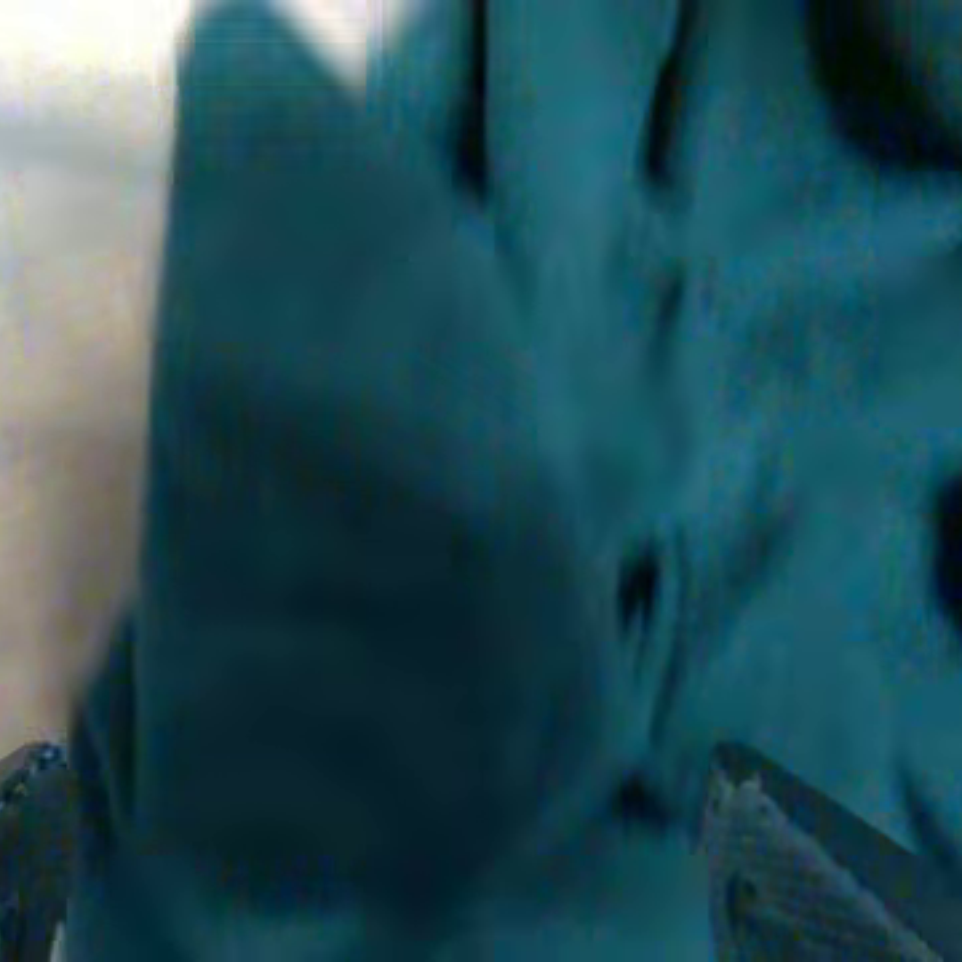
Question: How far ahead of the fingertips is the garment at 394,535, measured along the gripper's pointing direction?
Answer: Roughly 9 centimetres ahead of the tips.

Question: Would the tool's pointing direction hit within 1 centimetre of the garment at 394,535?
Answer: no

